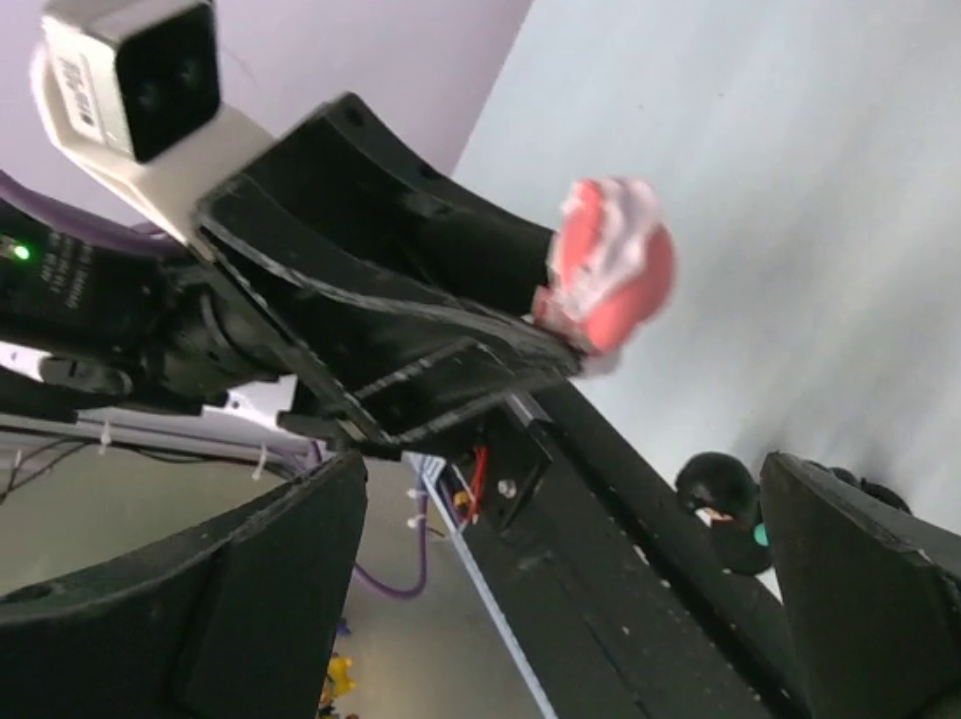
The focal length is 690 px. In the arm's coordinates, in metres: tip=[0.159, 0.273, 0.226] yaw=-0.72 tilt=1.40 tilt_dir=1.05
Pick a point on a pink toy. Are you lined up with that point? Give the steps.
Pink toy: at (613, 263)
Going straight down, the gripper lands at: (960, 568)
Offset right in the picture ≈ -0.002 m
Offset up in the picture ≈ 0.062 m
Picture right, in the arm's axes = (cos(yaw), sin(yaw)) = (cos(-0.72), sin(-0.72)) = (0.752, -0.659)
Picture up, in the arm's axes = (-sin(yaw), cos(yaw)) = (0.659, 0.752)
Move = offset right · picture right + offset up · picture up = -0.002 · (0.752, -0.659) + 0.062 · (0.659, 0.752) = (0.039, 0.048) m
Goal = tip + move = (0.159, 0.273) + (0.039, 0.048) = (0.198, 0.321) m
Length of the move = √(0.039² + 0.048²) = 0.062 m
Lined up (within 0.02 m)? 0.062 ≥ 0.02, so no
